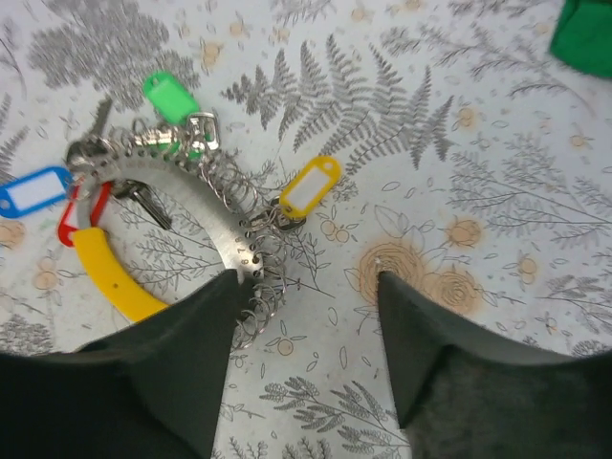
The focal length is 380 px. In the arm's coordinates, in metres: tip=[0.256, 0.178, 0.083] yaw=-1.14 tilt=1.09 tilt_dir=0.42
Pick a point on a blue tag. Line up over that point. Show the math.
Blue tag: pixel (34, 191)
Spot straight below the gripper: (306, 293)
Gap right in the picture ≈ -0.170 m
Gap up in the picture ≈ 0.062 m
Picture right, in the arm's axes = (cos(yaw), sin(yaw)) = (cos(-1.14), sin(-1.14)) = (0.418, -0.909)
Picture up, in the arm's axes = (-sin(yaw), cos(yaw)) = (0.909, 0.418)
Move = gap right × picture right + gap up × picture up = -0.170 × (0.418, -0.909) + 0.062 × (0.909, 0.418) = (-0.015, 0.180) m
Target = tip + move = (0.256, 0.178) + (-0.015, 0.180) = (0.241, 0.358) m
Length of the move = √((-0.015)² + 0.180²) = 0.181 m
Lined up before the move (within 0.02 m)? 0.181 ≥ 0.02, so no
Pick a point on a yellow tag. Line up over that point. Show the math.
Yellow tag: pixel (319, 176)
Spot straight below the gripper: (306, 293)
Gap right in the picture ≈ 0.009 m
Gap up in the picture ≈ 0.074 m
Picture right, in the arm's axes = (cos(yaw), sin(yaw)) = (cos(-1.14), sin(-1.14)) = (0.418, -0.909)
Picture up, in the arm's axes = (-sin(yaw), cos(yaw)) = (0.909, 0.418)
Move = gap right × picture right + gap up × picture up = 0.009 × (0.418, -0.909) + 0.074 × (0.909, 0.418) = (0.071, 0.023) m
Target = tip + move = (0.256, 0.178) + (0.071, 0.023) = (0.327, 0.201) m
Length of the move = √(0.071² + 0.023²) = 0.075 m
Lined up before the move (within 0.02 m)? 0.075 ≥ 0.02, so no
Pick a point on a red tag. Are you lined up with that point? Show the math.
Red tag: pixel (67, 227)
Spot straight below the gripper: (306, 293)
Gap right in the picture ≈ -0.148 m
Gap up in the picture ≈ 0.039 m
Picture right, in the arm's axes = (cos(yaw), sin(yaw)) = (cos(-1.14), sin(-1.14)) = (0.418, -0.909)
Picture up, in the arm's axes = (-sin(yaw), cos(yaw)) = (0.909, 0.418)
Move = gap right × picture right + gap up × picture up = -0.148 × (0.418, -0.909) + 0.039 × (0.909, 0.418) = (-0.026, 0.151) m
Target = tip + move = (0.256, 0.178) + (-0.026, 0.151) = (0.230, 0.329) m
Length of the move = √((-0.026)² + 0.151²) = 0.153 m
Lined up (within 0.02 m)? 0.153 ≥ 0.02, so no
